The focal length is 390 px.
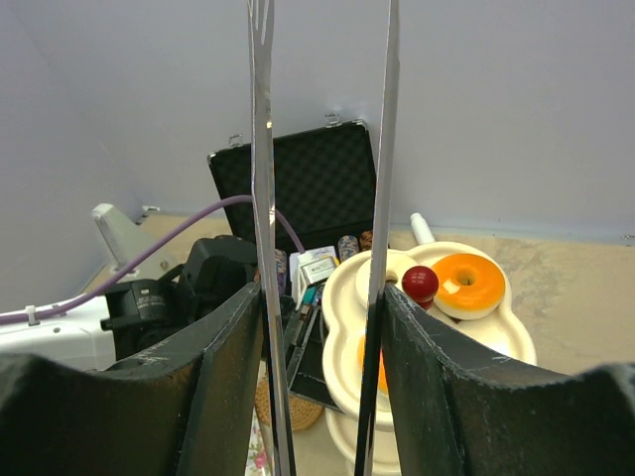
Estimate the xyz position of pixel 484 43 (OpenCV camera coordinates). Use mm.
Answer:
(228, -288, 553)

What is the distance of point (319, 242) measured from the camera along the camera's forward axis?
0.781 metres

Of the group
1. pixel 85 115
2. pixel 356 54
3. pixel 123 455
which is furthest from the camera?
pixel 85 115

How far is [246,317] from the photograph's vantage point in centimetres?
11.1

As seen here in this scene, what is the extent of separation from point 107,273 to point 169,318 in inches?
25.21

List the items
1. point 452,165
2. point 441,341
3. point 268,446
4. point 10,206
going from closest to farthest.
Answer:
1. point 441,341
2. point 268,446
3. point 452,165
4. point 10,206

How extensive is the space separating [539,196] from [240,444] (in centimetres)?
72.9

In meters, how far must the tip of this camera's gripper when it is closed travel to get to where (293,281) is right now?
0.585

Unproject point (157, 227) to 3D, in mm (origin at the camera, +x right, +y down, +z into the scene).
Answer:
(-435, -43, 1008)

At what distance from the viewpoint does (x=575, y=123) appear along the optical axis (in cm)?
58.9

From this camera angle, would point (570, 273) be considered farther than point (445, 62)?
Yes

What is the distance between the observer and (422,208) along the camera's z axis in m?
0.792

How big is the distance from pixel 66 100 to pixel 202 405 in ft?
3.376

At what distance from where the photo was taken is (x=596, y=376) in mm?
35

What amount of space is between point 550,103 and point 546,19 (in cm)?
12.0

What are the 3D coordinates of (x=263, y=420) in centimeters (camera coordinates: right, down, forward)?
(-9.2, 26.2, 57.6)

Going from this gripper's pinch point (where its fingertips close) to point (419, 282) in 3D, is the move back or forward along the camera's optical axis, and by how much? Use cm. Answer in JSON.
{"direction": "forward", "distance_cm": 15.5}

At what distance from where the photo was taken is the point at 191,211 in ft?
3.326

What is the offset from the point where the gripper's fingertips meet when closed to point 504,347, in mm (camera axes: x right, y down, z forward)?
(146, 66, 163)

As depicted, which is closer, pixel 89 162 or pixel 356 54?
pixel 356 54

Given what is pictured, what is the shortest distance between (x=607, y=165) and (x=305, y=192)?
51.2 centimetres

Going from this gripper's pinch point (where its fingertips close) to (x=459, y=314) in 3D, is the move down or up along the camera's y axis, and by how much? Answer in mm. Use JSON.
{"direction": "down", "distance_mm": 46}

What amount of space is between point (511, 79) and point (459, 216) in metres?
0.278

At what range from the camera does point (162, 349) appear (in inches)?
3.29

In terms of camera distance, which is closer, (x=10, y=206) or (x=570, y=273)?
(x=570, y=273)

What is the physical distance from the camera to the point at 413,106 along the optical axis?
25.60 inches

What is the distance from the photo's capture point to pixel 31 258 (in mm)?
818
